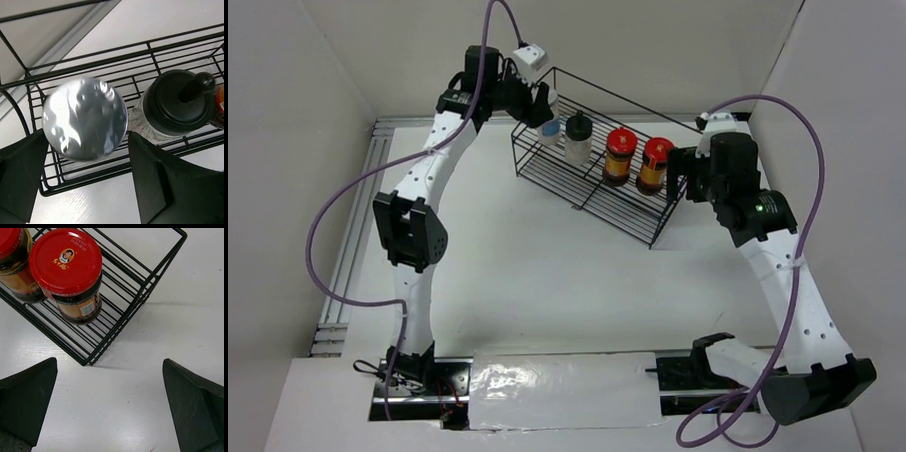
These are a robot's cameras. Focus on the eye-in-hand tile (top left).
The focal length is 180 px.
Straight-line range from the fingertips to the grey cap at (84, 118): 28 mm.
